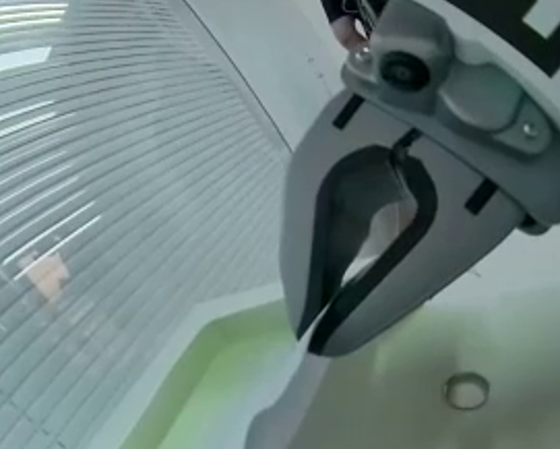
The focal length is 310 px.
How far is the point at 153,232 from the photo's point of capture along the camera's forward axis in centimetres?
42.4

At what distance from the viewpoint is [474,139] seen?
0.364 feet

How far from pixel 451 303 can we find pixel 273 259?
45.6 centimetres

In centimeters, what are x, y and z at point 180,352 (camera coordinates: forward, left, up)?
(23.8, 8.4, -10.6)

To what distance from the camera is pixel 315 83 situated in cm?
137.0

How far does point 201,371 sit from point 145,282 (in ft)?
0.591

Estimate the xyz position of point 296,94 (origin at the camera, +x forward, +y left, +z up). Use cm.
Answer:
(108.0, -6.0, 44.3)

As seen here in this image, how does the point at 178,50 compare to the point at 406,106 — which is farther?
the point at 178,50

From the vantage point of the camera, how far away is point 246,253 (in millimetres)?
580

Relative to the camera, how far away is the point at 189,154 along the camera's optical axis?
54.8 cm

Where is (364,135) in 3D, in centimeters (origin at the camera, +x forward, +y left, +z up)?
(13.3, -3.5, 3.8)

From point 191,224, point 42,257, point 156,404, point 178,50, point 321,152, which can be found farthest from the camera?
point 178,50

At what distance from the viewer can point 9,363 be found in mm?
214

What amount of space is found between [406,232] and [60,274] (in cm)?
34.4

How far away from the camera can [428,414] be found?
5.80 inches

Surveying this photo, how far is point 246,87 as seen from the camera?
2.588ft

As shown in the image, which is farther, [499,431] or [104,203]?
[104,203]

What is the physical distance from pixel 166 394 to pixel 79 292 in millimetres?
177

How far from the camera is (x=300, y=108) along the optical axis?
3.454 ft

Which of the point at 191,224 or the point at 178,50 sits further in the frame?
the point at 178,50

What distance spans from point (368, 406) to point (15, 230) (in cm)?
37.5

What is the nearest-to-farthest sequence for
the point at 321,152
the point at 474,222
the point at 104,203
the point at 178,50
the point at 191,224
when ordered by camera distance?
the point at 474,222, the point at 321,152, the point at 104,203, the point at 191,224, the point at 178,50

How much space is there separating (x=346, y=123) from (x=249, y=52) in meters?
0.892
